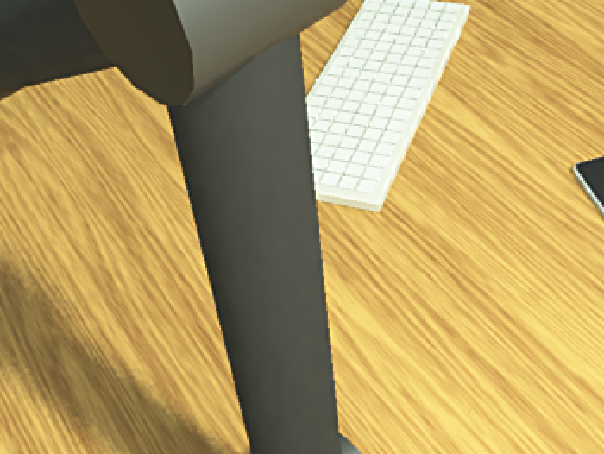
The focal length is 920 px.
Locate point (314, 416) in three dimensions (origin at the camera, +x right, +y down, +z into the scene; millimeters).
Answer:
(7, 97, 476)

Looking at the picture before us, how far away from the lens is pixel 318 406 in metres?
0.473

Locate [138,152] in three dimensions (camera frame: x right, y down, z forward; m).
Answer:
(-0.174, -0.079, 1.002)

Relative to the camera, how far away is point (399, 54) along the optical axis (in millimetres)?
1052

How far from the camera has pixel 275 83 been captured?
0.319 meters

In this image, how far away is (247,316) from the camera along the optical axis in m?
0.407

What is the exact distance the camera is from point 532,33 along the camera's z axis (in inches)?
42.47

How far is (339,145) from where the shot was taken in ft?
3.126

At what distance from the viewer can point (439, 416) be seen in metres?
0.730

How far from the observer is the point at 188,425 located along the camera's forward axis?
29.66 inches
